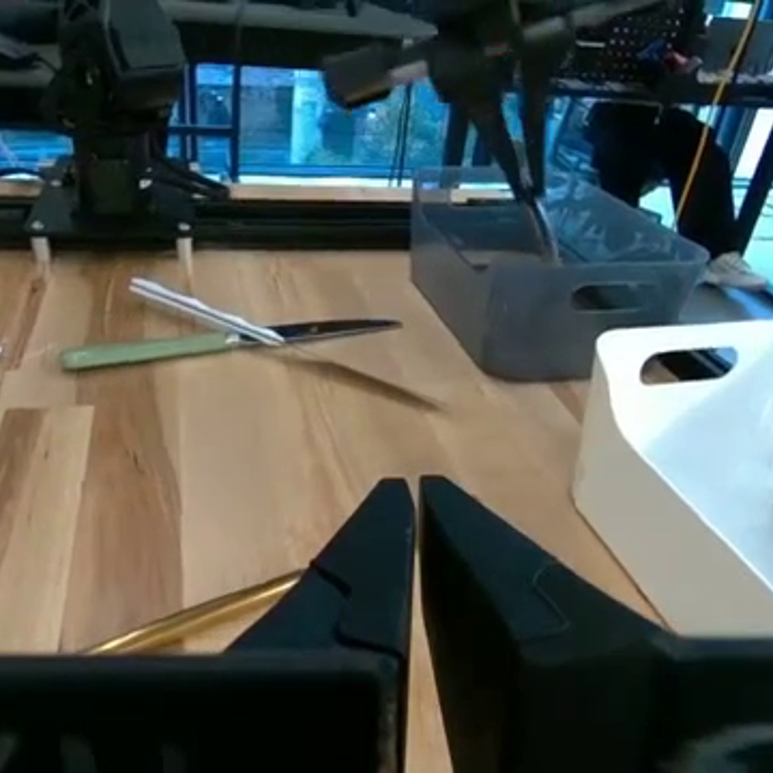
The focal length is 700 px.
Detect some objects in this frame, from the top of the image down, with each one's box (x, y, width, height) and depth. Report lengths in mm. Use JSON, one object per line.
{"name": "gray plastic bin", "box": [412, 167, 297, 215], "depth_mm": 534}
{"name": "green handled knife", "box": [60, 320, 342, 51], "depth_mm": 413}
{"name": "gold utensil handle", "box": [84, 571, 219, 84], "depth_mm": 260}

